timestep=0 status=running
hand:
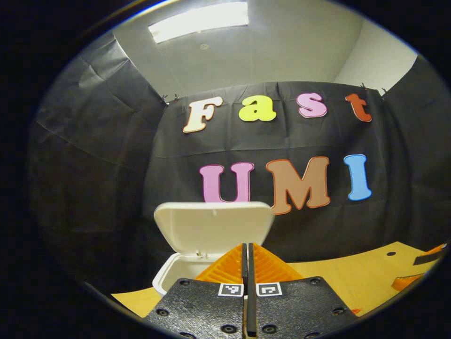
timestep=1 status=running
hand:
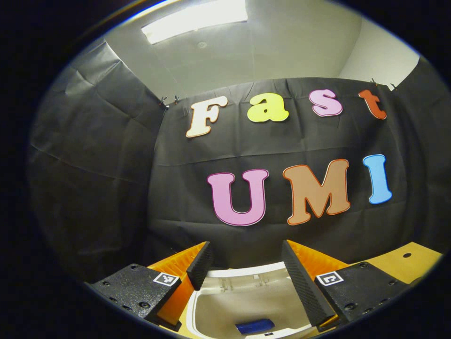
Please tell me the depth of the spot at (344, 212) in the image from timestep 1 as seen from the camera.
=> About 48.8 cm.
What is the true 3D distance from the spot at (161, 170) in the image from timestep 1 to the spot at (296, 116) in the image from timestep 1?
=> Somewhere around 82.6 cm.
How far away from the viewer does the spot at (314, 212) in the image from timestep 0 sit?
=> Maybe 60.0 cm.
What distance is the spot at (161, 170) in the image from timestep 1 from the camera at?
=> About 84.3 cm from the camera.
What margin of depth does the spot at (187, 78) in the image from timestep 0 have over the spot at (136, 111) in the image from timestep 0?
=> by 100.8 cm
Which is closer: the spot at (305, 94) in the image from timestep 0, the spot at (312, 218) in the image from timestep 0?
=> the spot at (312, 218) in the image from timestep 0
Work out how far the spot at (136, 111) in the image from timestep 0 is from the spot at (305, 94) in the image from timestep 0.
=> I get 105.8 cm.
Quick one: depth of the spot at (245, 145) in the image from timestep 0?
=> Roughly 76.9 cm.
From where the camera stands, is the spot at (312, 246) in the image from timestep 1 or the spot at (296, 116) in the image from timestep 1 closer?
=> It's the spot at (312, 246) in the image from timestep 1.
